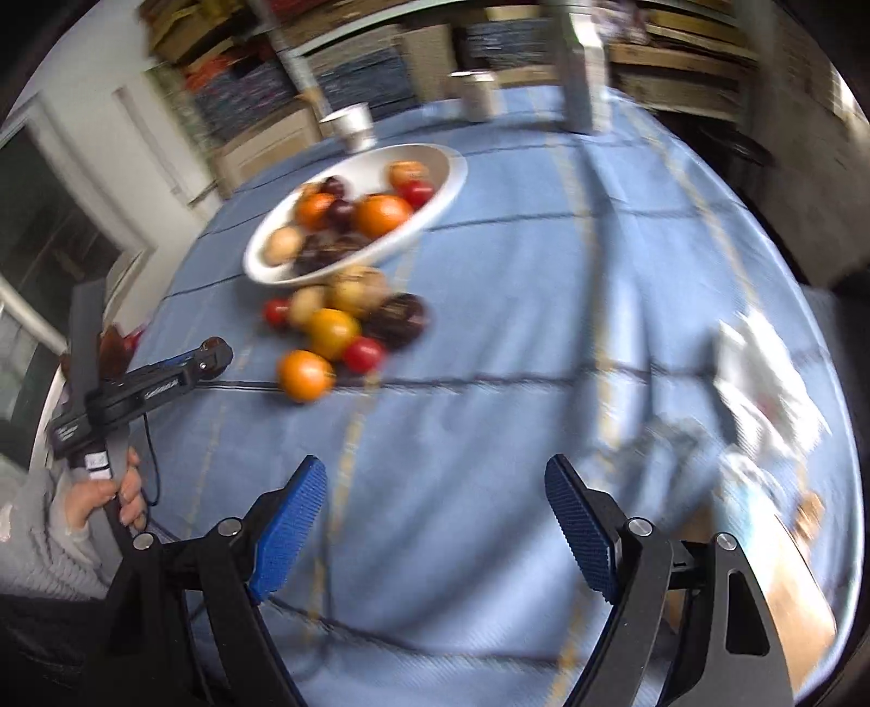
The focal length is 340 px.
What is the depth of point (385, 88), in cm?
99.3
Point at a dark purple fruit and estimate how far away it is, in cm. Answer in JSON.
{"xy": [333, 185], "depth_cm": 34.1}
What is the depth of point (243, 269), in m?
0.385
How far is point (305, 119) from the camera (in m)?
1.017
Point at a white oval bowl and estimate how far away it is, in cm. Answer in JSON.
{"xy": [364, 173], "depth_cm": 38.2}
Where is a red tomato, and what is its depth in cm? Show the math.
Location: (364, 354)
Edge pixels: (350, 369), (377, 341)
Span in pixels = √((377 - 350)² + (369 - 341)²) = 39 px
Real span ≈ 2.6 cm
Depth = focal length · real span / span in pixels = 340 · 2.6 / 39 = 22.7 cm
